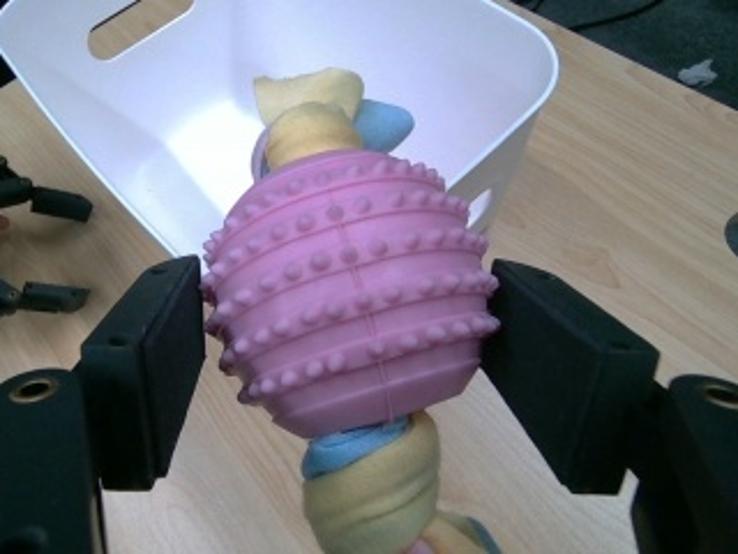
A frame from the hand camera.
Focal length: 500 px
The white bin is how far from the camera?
37.6 centimetres.

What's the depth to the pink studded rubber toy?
7.8 centimetres.

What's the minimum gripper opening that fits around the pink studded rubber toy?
5.0 centimetres.

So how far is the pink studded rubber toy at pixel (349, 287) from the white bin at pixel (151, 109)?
34.5 centimetres.

